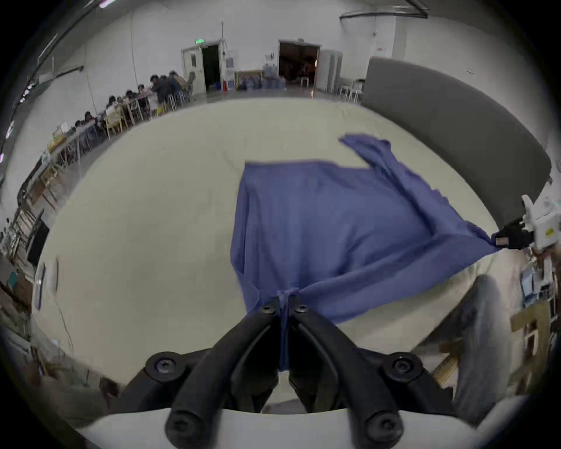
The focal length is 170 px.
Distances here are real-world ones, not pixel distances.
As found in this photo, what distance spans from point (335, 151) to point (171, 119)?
95.8 centimetres

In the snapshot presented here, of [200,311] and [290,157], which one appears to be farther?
[290,157]

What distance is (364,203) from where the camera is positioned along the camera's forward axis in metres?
0.295

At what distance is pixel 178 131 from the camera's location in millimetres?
574

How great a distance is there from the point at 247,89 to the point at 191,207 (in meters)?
6.275

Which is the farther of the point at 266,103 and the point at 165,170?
the point at 266,103

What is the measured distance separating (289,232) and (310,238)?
0.109ft

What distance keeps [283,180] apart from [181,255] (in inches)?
9.14

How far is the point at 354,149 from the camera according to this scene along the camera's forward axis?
1.530 ft

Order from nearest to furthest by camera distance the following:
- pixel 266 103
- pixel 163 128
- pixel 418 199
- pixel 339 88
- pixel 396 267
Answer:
pixel 396 267
pixel 418 199
pixel 163 128
pixel 266 103
pixel 339 88

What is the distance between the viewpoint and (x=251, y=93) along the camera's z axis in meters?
4.104

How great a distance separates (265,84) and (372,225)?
6425 mm

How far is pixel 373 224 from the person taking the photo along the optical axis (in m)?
0.266

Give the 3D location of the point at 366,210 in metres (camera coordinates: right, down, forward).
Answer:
(0.160, -0.028, 0.286)

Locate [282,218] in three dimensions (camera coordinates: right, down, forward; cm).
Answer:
(0.3, -1.0, 26.4)

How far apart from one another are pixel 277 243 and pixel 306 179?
16.1 centimetres

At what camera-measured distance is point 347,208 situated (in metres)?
0.284

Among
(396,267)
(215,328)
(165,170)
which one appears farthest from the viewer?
(165,170)

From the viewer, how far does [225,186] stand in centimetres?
32.9

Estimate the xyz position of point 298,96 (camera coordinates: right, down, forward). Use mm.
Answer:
(497, -3630, 3791)

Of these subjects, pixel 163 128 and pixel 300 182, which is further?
pixel 163 128

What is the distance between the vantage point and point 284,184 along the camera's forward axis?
12.55 inches

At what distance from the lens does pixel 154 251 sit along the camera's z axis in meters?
0.230
